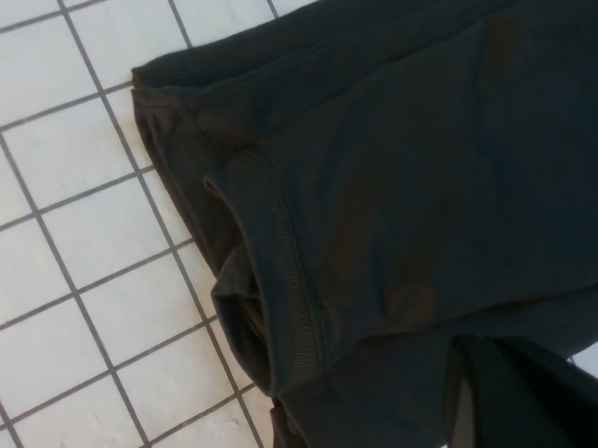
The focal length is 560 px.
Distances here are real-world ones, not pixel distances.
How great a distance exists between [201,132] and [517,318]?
0.182m

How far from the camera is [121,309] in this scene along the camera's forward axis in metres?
0.254

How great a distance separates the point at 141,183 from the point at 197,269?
0.048 meters

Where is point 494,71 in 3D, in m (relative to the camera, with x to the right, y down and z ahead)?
(0.098, -0.077, 0.287)

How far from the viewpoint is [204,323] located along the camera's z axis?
0.268 m

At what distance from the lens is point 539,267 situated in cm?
27.2

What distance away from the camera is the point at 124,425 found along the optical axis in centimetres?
25.5

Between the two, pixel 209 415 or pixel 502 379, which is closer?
pixel 502 379

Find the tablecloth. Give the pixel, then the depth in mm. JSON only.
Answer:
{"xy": [6, 218], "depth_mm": 236}

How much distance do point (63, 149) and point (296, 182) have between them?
103 mm

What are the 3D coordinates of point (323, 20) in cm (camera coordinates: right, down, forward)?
(1.2, -9.9, 27.6)

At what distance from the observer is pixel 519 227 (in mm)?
274

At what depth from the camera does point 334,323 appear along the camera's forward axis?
0.233 m

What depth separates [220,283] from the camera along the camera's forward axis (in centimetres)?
23.7

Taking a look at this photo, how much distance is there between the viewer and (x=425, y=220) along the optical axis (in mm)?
255

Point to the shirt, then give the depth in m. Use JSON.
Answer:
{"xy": [441, 156], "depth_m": 0.268}

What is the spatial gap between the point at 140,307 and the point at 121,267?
20 millimetres

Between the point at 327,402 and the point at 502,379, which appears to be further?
the point at 327,402

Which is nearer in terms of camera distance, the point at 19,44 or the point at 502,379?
the point at 502,379
